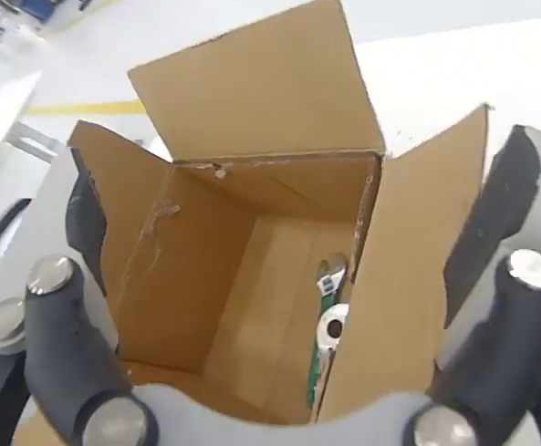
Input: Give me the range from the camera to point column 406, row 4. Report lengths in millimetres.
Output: 1438mm.
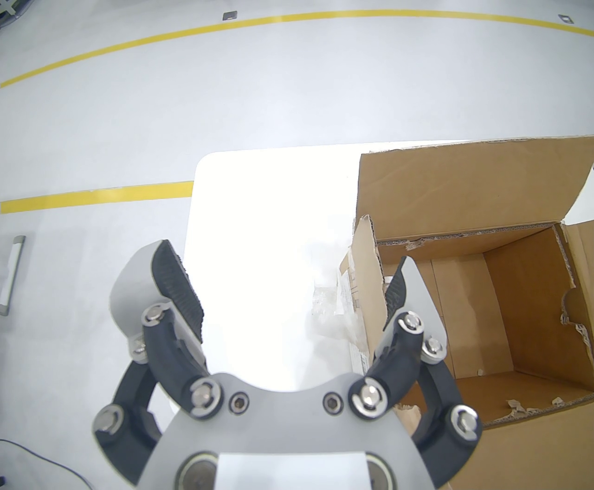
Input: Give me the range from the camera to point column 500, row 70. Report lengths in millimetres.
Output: 1308mm.
